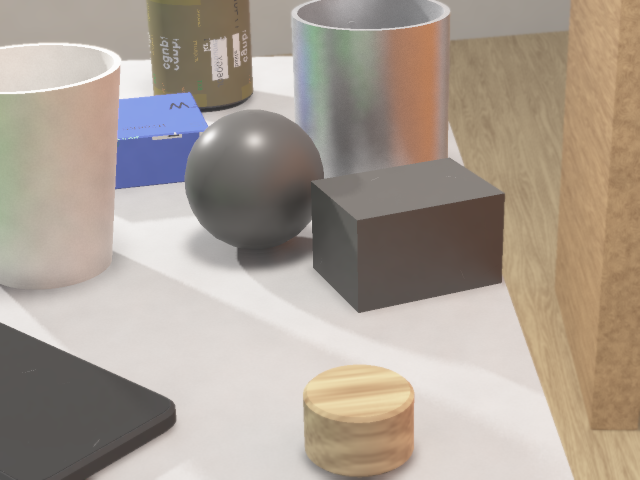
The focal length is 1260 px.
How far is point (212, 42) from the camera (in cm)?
79.1
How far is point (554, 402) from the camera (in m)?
2.093
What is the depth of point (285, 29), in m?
4.135
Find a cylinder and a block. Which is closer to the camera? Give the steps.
Cylinder: pixel (358, 420), depth ≈ 42.0 cm
Block: pixel (407, 233), depth ≈ 53.8 cm
Depths: 42.0 < 53.8
Closer: cylinder
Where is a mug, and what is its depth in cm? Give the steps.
Pixel: (372, 81)
Edge pixels: (294, 89), (448, 89)
Size in pixels = 448 − 294 = 154 px
Real size ≈ 8.0 cm
Depth = focal length × real size ÷ size in pixels = 1260 × 8.0 ÷ 154 = 65.5 cm
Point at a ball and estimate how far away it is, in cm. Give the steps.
Pixel: (252, 179)
Edge pixels: (233, 245), (271, 112)
Size in pixels = √((271 − 233)² + (245 − 112)²) = 138 px
Real size ≈ 6.4 cm
Depth = focal length × real size ÷ size in pixels = 1260 × 6.4 ÷ 138 = 58.4 cm
